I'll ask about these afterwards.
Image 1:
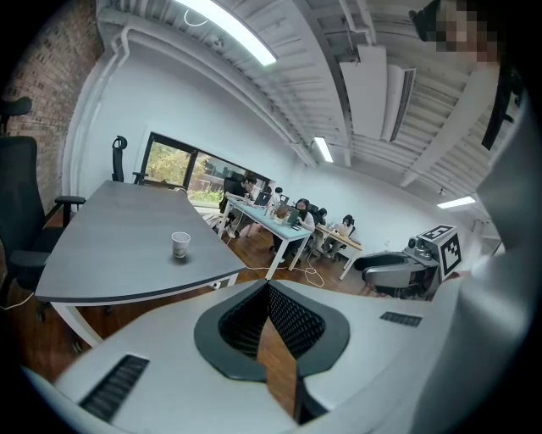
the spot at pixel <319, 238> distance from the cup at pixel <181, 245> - 9.6 feet
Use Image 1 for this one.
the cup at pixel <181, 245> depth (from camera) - 1.4 feet
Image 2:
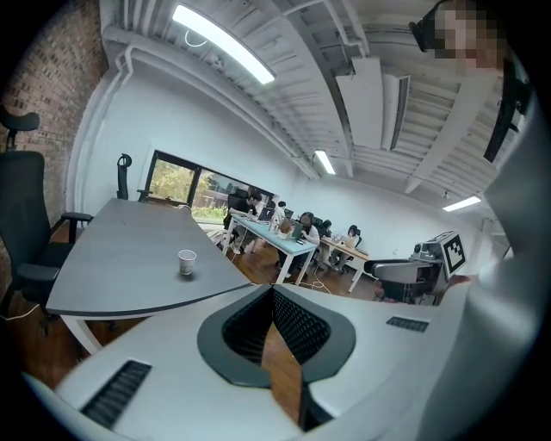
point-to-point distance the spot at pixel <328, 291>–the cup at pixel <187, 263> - 7.7 feet
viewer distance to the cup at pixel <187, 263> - 1.5 feet
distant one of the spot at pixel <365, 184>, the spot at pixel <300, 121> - the spot at pixel <365, 184>
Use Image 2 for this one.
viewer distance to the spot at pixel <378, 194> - 10.8 feet
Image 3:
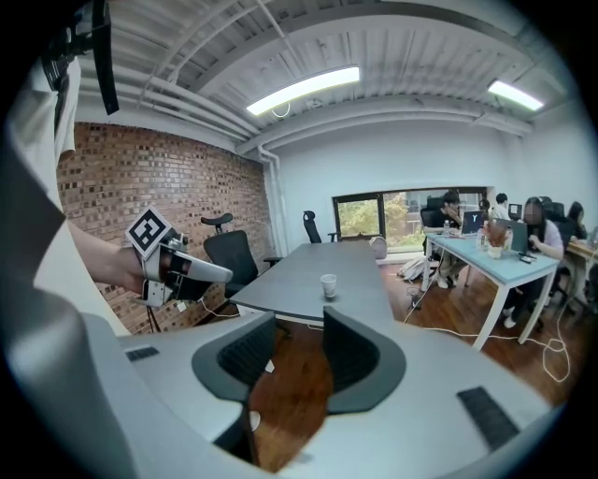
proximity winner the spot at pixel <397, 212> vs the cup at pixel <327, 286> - the cup at pixel <327, 286>
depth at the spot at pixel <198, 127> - 4.5 feet
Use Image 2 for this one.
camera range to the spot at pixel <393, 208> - 9.9 feet
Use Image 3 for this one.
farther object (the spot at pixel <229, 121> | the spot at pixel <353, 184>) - the spot at pixel <353, 184>
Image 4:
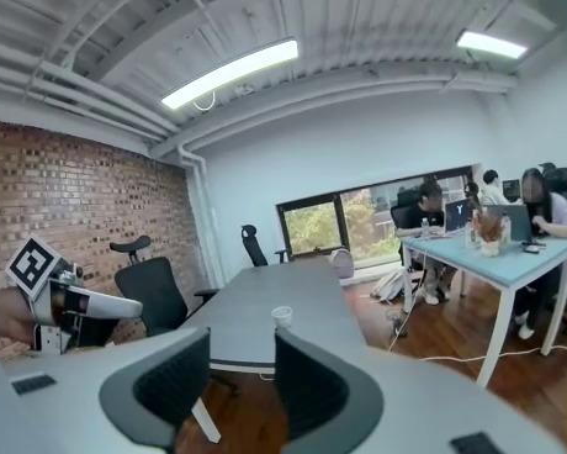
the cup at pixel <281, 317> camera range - 2.0 feet
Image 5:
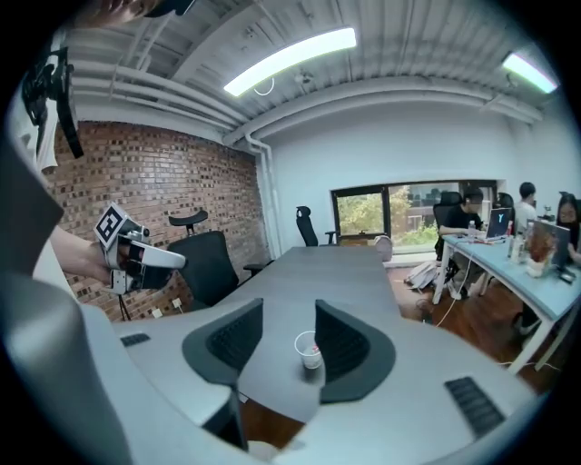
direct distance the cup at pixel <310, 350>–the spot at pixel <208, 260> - 3.4 feet
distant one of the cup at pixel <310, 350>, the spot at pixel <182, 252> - the spot at pixel <182, 252>
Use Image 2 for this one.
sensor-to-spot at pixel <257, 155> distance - 10.3 feet
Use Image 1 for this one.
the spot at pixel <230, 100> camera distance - 6.6 feet
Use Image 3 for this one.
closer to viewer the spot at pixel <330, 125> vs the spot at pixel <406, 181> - the spot at pixel <330, 125>
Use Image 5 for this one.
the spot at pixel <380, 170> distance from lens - 5.8 feet
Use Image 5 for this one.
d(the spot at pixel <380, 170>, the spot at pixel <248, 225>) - 7.7 feet
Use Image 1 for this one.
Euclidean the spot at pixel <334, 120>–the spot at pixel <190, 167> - 10.3 feet
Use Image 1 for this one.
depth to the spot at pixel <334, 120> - 7.3 feet
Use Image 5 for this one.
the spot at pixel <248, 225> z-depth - 7.7 feet
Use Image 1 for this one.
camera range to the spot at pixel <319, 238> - 9.5 feet
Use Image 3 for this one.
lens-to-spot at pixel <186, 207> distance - 4.5 feet
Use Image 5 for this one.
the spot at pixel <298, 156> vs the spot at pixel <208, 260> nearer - the spot at pixel <208, 260>
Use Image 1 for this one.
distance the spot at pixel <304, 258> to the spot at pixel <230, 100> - 12.0 feet
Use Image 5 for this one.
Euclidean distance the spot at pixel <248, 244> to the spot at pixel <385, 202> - 7.9 feet
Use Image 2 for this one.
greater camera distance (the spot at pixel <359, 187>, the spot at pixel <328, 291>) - the spot at pixel <359, 187>
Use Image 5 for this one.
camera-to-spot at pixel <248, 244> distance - 7.6 feet
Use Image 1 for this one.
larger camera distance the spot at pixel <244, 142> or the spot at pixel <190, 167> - the spot at pixel <244, 142>
